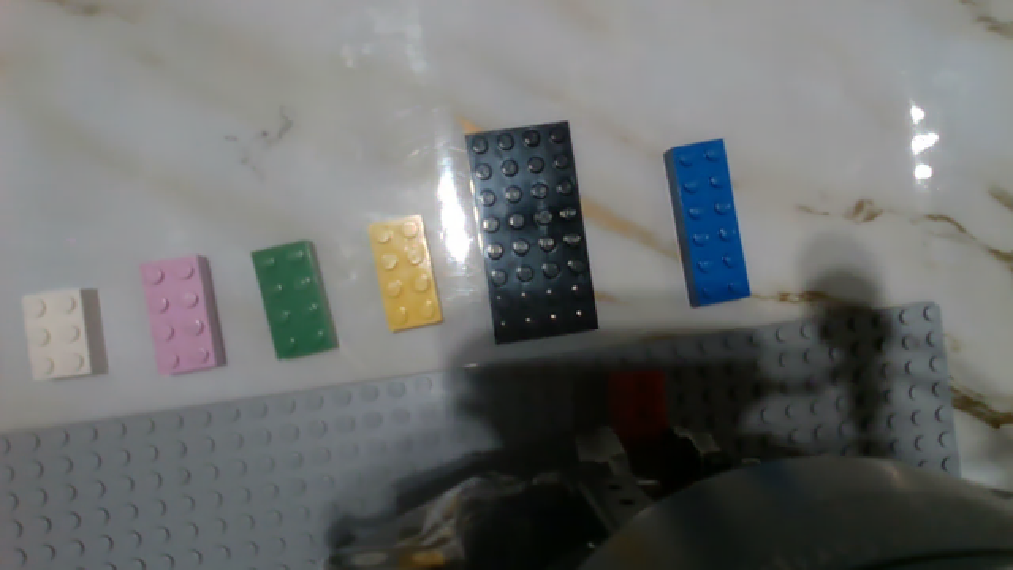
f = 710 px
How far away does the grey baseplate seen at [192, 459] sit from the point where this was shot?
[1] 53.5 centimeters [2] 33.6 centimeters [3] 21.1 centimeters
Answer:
[3] 21.1 centimeters
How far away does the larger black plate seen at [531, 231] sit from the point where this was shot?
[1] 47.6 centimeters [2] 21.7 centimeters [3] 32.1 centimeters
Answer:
[2] 21.7 centimeters
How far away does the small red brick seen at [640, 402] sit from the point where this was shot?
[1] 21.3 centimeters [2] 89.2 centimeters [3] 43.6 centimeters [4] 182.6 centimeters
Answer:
[1] 21.3 centimeters
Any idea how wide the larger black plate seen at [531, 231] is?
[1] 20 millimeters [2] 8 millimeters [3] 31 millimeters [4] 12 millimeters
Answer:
[3] 31 millimeters
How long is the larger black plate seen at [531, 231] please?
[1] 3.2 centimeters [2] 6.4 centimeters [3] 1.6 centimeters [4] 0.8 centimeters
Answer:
[2] 6.4 centimeters
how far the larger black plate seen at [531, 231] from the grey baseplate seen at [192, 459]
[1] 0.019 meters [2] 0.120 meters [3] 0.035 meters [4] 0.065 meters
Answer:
[2] 0.120 meters
